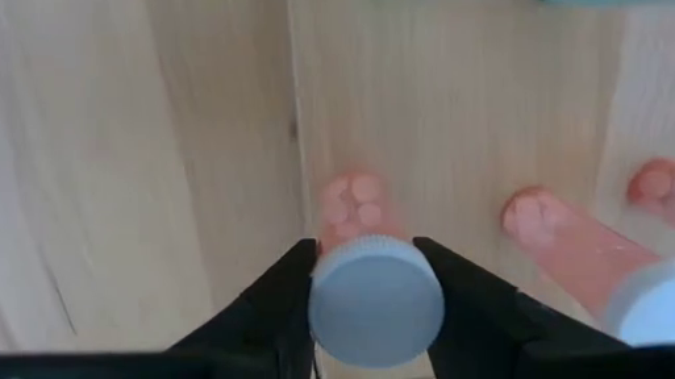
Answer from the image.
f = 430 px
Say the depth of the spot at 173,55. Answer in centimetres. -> around 16.2 centimetres
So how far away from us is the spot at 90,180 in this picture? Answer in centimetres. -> around 17.5 centimetres
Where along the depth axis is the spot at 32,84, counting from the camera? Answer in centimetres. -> around 15.7 centimetres
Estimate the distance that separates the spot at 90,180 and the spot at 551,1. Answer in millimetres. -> around 183 millimetres
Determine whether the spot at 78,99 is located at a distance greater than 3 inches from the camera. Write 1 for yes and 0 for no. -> 1
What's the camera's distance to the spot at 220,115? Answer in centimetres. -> around 17.3 centimetres
